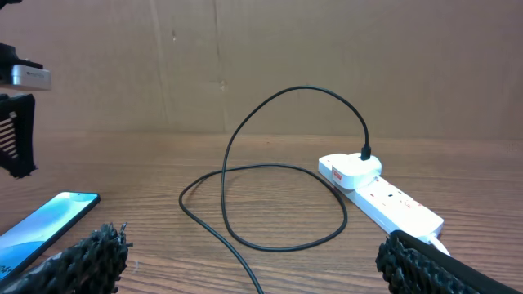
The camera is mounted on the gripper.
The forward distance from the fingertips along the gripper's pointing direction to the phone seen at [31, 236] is 7.5 in.
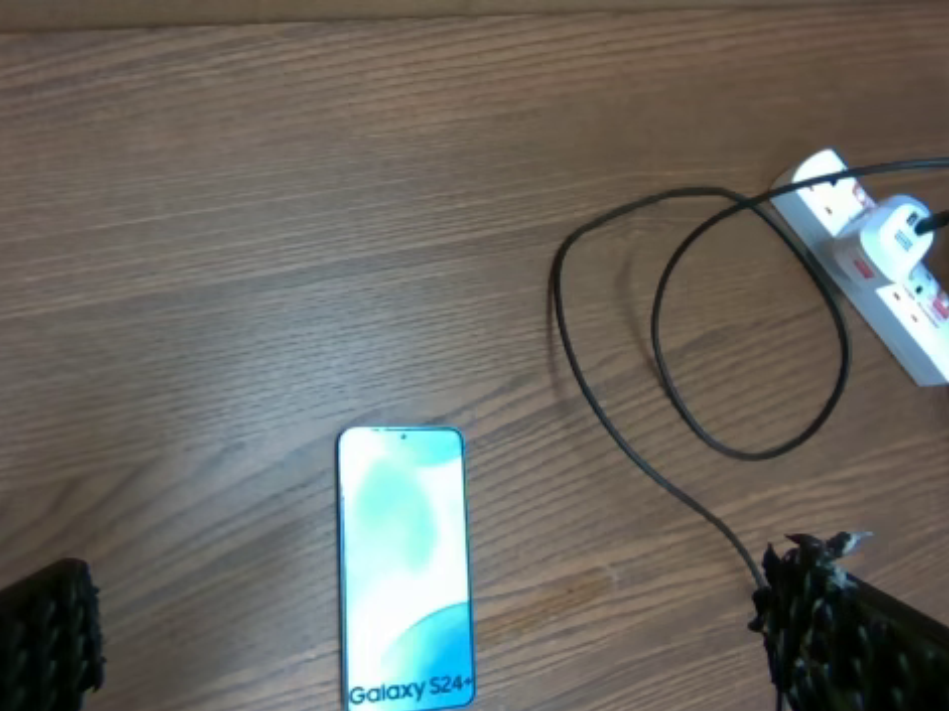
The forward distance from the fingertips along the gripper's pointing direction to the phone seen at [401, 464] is 9.6 in.
